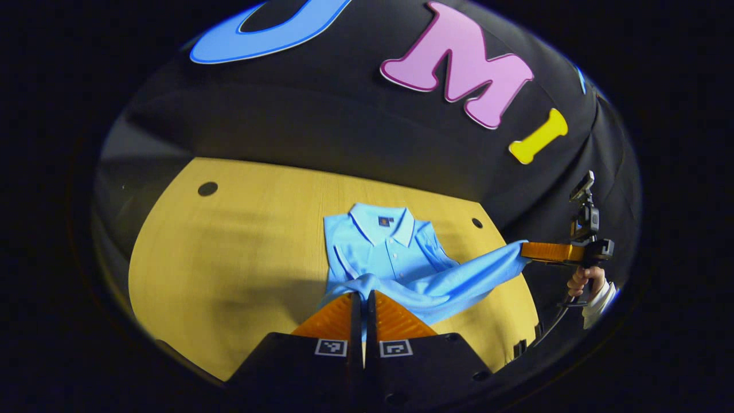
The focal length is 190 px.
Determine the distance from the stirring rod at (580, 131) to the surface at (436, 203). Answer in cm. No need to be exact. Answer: not visible
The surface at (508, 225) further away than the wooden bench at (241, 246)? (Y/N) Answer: Y
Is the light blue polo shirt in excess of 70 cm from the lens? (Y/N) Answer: N
